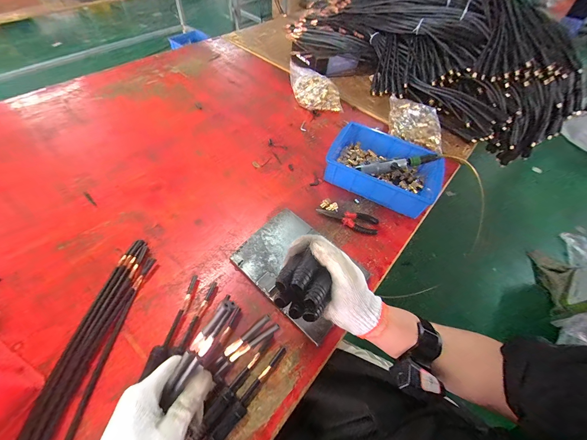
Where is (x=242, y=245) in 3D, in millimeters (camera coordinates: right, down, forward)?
(-115, 58, 559)

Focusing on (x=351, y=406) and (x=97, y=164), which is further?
(x=97, y=164)

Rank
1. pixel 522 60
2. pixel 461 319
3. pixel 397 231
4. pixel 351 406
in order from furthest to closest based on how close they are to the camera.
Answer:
pixel 461 319, pixel 522 60, pixel 397 231, pixel 351 406

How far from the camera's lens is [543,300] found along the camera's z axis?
1.358 metres

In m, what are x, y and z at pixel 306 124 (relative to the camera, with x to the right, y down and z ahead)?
(0.045, -0.328, 0.850)

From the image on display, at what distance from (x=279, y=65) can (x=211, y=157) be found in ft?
1.998

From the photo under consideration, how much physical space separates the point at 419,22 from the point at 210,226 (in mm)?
1080

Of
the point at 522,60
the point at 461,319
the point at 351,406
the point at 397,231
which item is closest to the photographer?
the point at 351,406

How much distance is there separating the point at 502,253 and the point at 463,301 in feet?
1.180

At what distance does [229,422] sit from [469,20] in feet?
4.382

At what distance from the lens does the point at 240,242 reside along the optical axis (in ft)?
1.898

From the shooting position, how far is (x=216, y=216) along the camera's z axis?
0.620 m

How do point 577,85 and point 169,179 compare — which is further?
point 577,85

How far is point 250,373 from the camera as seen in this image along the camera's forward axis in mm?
436

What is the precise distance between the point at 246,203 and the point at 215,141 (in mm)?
260

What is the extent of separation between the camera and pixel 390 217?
666mm

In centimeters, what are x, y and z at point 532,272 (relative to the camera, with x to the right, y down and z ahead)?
(135.0, 29.4, 140.0)

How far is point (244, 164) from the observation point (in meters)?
0.726

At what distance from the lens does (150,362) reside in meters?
0.417

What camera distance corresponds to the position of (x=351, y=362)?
1.573 ft

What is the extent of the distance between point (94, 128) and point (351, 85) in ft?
3.111

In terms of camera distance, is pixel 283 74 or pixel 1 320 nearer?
pixel 1 320

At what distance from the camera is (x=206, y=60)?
1029 mm
